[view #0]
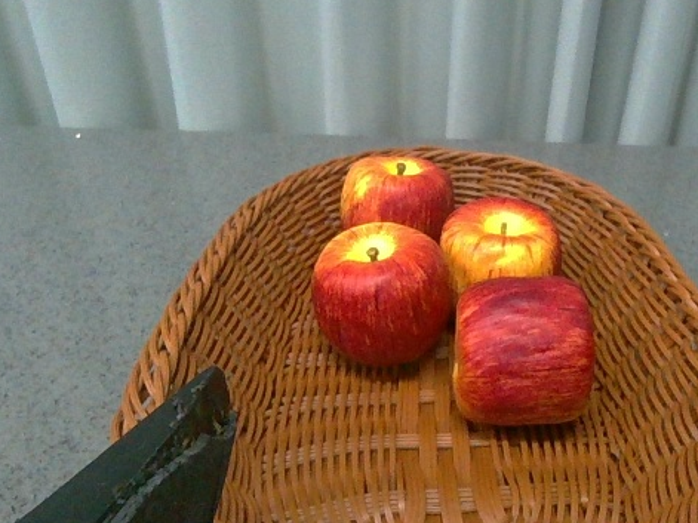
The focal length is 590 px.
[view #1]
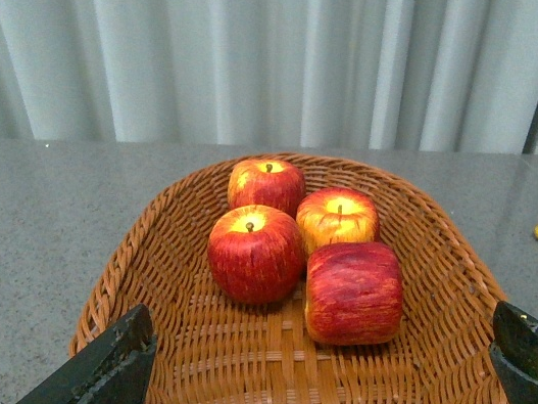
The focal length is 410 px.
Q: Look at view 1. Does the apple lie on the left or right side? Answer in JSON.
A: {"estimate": "right"}
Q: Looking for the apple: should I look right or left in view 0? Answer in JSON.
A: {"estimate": "right"}
